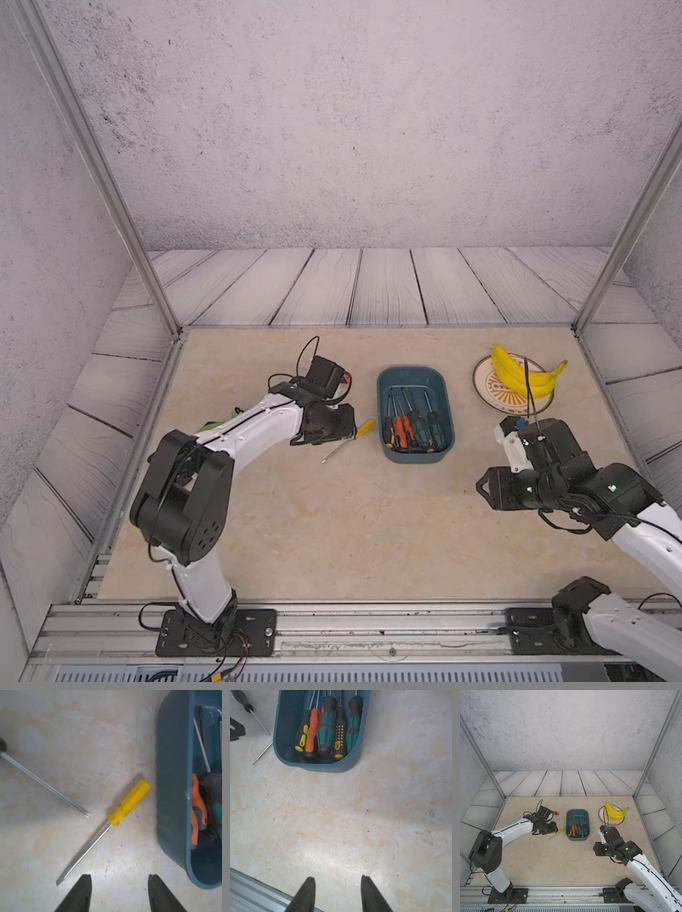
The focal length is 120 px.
Seen from the camera, the spot at pixel x=154, y=904 lies at a depth of 7.5 cm.
In this image, the depth of the desktop @ x=30, y=843 is roughly 13.6 cm.
Of the spot at pixel x=68, y=877 and the spot at pixel x=8, y=772, the one nearer the lens is the spot at pixel x=8, y=772.
A straight line from the desktop @ x=30, y=843 to the spot at pixel x=154, y=904 would be 13.1 cm long.
The depth gap between the spot at pixel x=4, y=704 and the farther spot at pixel x=142, y=707 is 4.2 cm.
Seen from the camera, the spot at pixel x=69, y=845 lies at a depth of 14.8 cm.
